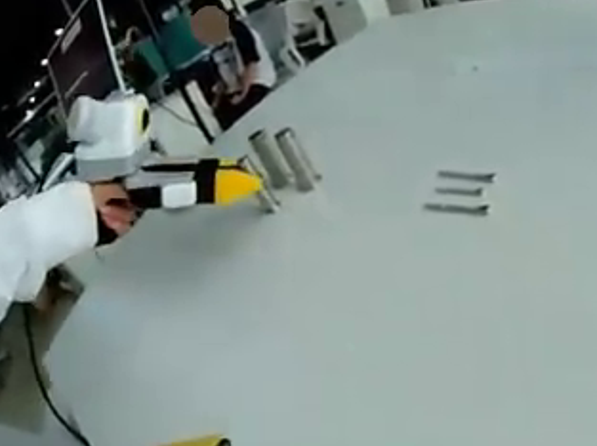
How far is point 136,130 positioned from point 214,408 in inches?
9.43

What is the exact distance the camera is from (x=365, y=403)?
196 mm

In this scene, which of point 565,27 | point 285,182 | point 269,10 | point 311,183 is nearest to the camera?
point 311,183

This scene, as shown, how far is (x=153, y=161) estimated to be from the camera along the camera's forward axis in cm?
39.2

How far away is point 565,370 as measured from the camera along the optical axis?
0.482ft

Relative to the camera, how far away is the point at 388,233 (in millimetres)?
294

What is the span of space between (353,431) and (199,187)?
25.1 centimetres

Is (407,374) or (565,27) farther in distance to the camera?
(565,27)

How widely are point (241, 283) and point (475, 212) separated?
0.200m

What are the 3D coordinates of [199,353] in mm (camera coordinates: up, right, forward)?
(-97, -83, 303)

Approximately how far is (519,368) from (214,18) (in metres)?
2.221

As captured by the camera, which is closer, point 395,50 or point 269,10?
point 395,50

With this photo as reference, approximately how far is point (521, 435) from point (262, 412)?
0.493 ft

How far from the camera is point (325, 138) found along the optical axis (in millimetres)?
500

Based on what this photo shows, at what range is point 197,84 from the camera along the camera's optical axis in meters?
2.256

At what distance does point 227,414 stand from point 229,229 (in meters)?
0.224

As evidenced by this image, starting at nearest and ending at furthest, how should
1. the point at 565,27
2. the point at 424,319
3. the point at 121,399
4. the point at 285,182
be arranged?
1. the point at 424,319
2. the point at 121,399
3. the point at 285,182
4. the point at 565,27

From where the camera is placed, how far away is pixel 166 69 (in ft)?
6.128

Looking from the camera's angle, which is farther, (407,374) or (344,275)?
(344,275)

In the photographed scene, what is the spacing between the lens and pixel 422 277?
242 mm

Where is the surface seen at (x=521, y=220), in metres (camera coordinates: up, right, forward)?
(0.004, 0.144, 0.235)

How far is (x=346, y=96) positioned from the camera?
1.974ft

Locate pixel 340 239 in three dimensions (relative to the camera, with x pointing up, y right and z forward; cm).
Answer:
(-1.3, 3.3, 31.8)
